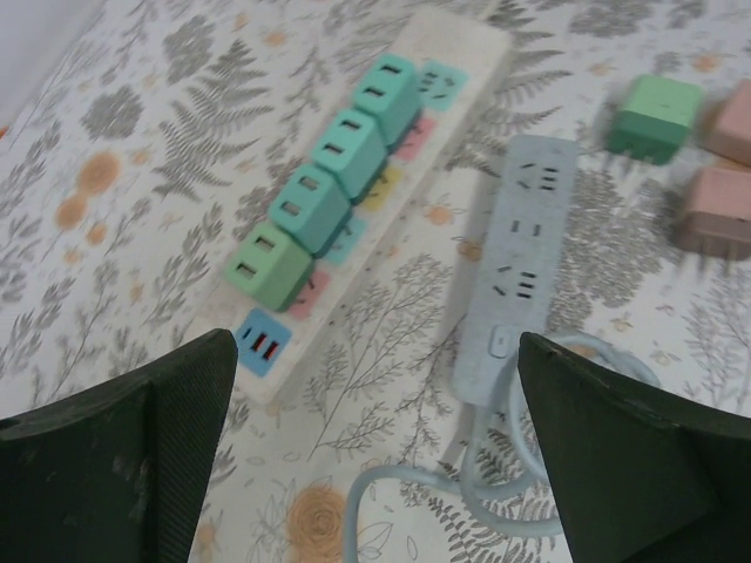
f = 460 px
Input: With sorted(objs, key=lambda o: o.x), would the blue-grey power strip appear before or after a detection at the image's centre column? Return JSON.
Output: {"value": "after"}
Input: If the screen darkens row by row starting at the top, which of the green plug at pixel 653,126 or the blue-grey power strip goes dark first? Return JSON.
Output: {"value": "the green plug"}
Input: If the blue-grey power strip and the green plug at pixel 653,126 were accidentally swapped, on which side of the blue-grey power strip would the green plug at pixel 653,126 then be, right or left? Return JSON.
Output: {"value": "left"}
Input: Split the photo with one vertical cut so the teal plug at pixel 311,208 and the green plug at pixel 653,126 land in different parts: is the green plug at pixel 653,126 in the right or left part? Return JSON.
Output: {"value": "right"}
